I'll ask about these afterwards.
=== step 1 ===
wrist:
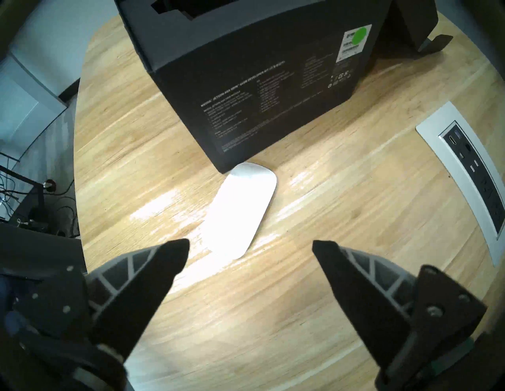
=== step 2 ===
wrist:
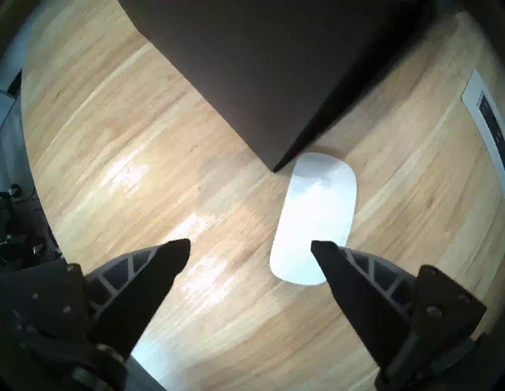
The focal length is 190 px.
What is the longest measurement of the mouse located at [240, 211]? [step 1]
About 111 mm

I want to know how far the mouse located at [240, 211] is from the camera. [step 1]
About 207 mm

